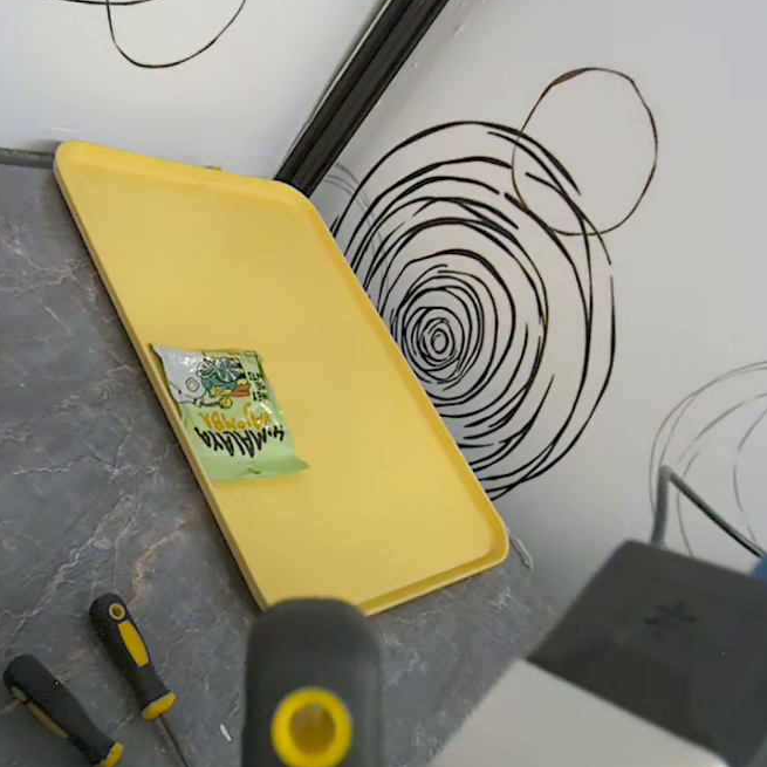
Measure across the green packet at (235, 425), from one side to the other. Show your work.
Actual size ≈ 9.0 cm
Edges: (205, 350), (256, 477)
Size in pixels = √((256 - 205)² + (477 - 350)²) = 137 px
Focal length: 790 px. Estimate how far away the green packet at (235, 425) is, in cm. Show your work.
Depth = focal length · actual size / size in pixels = 790 · 9.0 / 137 = 51.9 cm
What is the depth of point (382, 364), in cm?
66.2
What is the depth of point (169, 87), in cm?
62.6
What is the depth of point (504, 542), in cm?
61.9
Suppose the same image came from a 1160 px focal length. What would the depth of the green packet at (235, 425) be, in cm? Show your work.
Depth = focal length · actual size / size in pixels = 1160 · 9.0 / 137 = 76.2 cm
